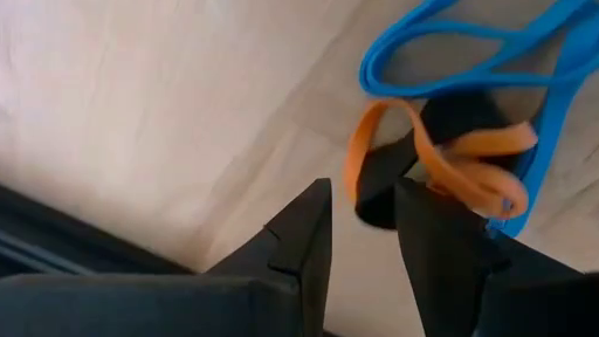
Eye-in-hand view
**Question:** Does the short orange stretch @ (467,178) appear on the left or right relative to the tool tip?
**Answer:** right

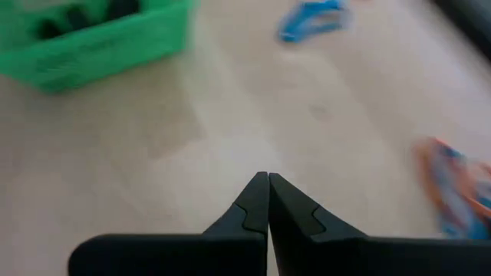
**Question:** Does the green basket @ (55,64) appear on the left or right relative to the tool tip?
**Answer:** left

